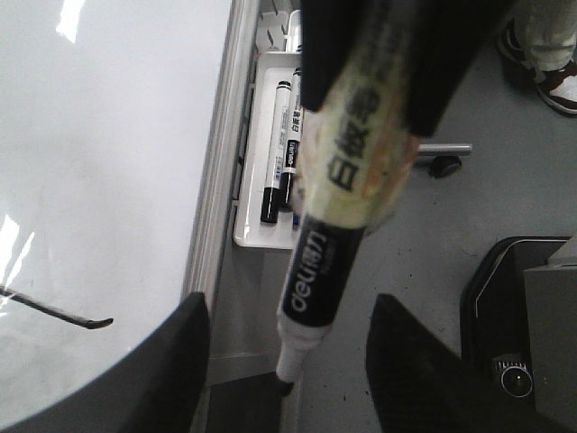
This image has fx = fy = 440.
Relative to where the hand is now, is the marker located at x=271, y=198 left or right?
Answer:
Relative to the end effector, the marker located at x=271, y=198 falls on the left.
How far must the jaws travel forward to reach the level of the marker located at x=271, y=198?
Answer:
Only counting the approach direction, the marker located at x=271, y=198 is forward of the fingertip plane by 11.3 inches.
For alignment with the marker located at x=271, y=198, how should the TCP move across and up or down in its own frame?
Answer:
The alignment correction needed for the marker located at x=271, y=198 in the gripper's frame is 0.5 inches left and 2.8 inches down.
